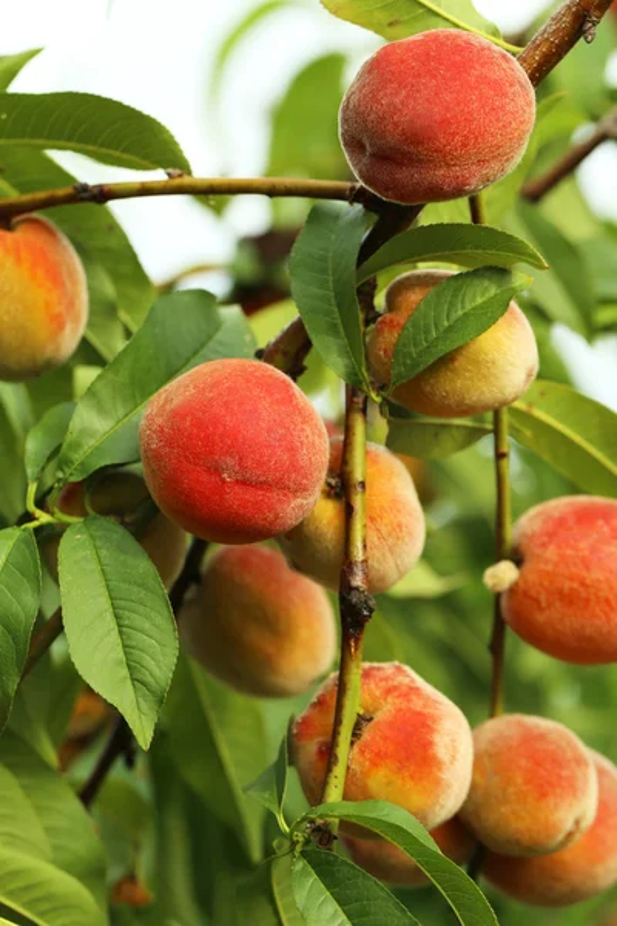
How wide is the ripe red peach at x=437, y=118 from the gripper's point of view, in cm? Roughly is fine.
Approx. 7 centimeters
How wide is the green leaf at x=118, y=621 from the gripper's point of view, in cm? Roughly is fine.
Approx. 4 centimeters
How big is the green leaf at x=118, y=621 along its longest side, in cm? Roughly is fine.
Approx. 8 centimeters
Distance from the green leaf at x=118, y=621 to the ripe red peach at x=437, y=118, in cm? Roughly is fine.
Approx. 20 centimeters
